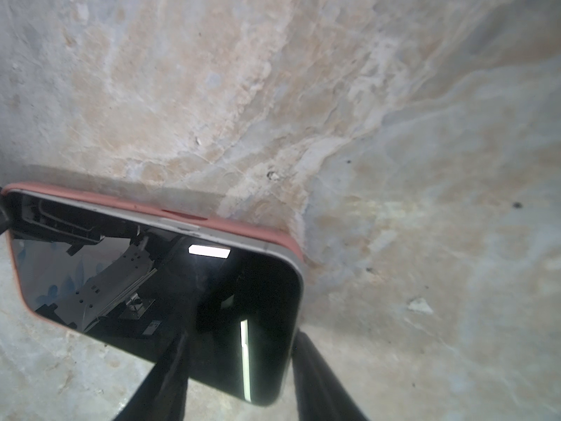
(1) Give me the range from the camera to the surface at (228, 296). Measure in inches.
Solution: 3.7
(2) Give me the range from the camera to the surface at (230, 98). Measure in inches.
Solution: 3.5
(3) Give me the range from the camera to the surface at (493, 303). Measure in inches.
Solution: 4.0
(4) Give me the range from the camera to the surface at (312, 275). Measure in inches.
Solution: 4.2
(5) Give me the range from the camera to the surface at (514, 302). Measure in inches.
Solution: 3.9
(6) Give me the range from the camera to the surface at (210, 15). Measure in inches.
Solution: 3.3
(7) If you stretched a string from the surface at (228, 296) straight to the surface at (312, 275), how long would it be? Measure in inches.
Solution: 1.5
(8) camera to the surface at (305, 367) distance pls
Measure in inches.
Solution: 3.0
